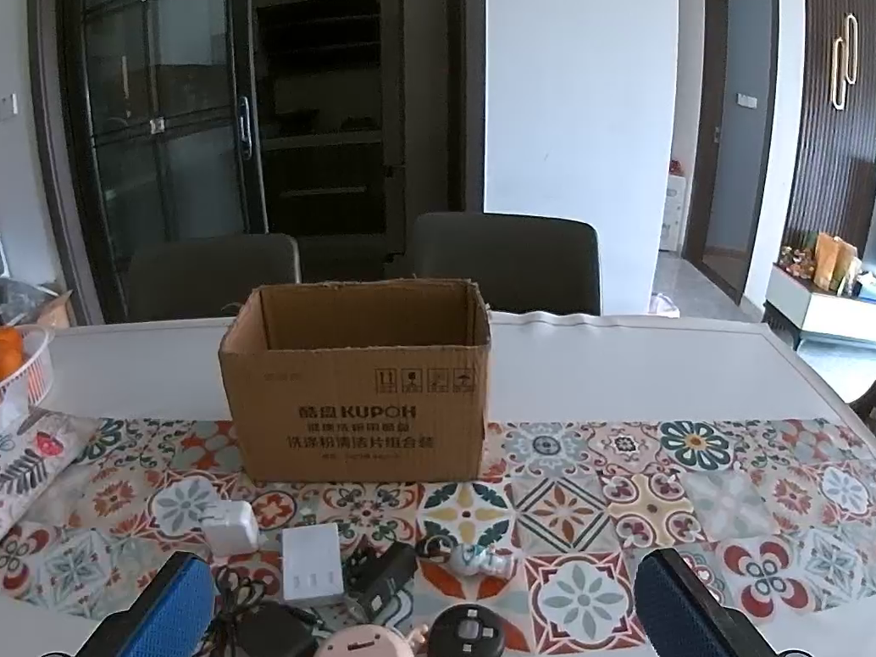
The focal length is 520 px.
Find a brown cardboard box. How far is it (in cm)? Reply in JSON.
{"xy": [346, 379], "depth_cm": 42.9}
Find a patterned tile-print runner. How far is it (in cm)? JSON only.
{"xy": [784, 513], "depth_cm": 45.0}
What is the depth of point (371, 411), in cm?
45.0
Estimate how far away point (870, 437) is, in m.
0.534
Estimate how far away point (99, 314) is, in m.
1.825
